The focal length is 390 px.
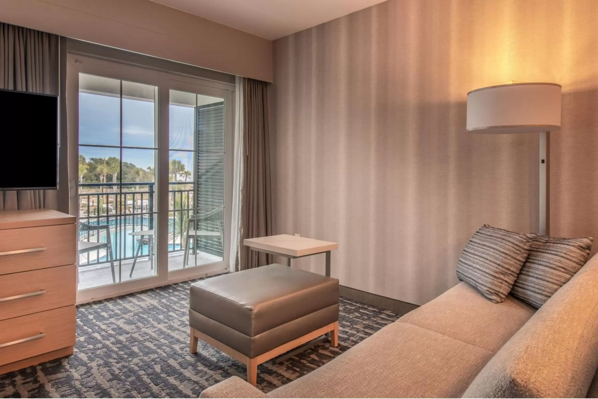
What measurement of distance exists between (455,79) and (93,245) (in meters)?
3.45

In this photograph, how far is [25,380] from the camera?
2205 millimetres

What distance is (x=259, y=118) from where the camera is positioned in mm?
4570

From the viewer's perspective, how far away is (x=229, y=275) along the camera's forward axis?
264cm

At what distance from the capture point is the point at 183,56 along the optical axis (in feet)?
12.6

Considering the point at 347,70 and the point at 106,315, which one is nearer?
the point at 106,315

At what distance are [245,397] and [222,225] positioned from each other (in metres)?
3.70

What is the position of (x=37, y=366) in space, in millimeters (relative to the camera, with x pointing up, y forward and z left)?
(-1015, 2373, 1588)

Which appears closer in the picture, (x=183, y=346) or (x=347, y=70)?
(x=183, y=346)

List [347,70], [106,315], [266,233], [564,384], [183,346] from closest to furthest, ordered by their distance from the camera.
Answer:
1. [564,384]
2. [183,346]
3. [106,315]
4. [347,70]
5. [266,233]

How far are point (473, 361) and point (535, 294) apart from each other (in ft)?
2.77

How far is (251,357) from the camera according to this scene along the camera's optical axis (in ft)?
6.91

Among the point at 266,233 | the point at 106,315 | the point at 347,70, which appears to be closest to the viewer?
the point at 106,315

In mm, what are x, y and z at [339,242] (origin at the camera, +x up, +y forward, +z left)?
(-441, 3998, -411)

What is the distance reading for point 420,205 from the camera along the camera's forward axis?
132 inches

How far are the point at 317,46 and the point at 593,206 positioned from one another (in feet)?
9.47

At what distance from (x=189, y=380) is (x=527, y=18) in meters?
3.26

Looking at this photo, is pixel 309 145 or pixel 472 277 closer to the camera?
pixel 472 277

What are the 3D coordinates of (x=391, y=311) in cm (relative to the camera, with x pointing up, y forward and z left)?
(-101, 352, -83)

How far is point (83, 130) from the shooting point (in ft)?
11.3

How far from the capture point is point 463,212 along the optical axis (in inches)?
122

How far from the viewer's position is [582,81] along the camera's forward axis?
2.56 meters

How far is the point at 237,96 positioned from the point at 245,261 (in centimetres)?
191
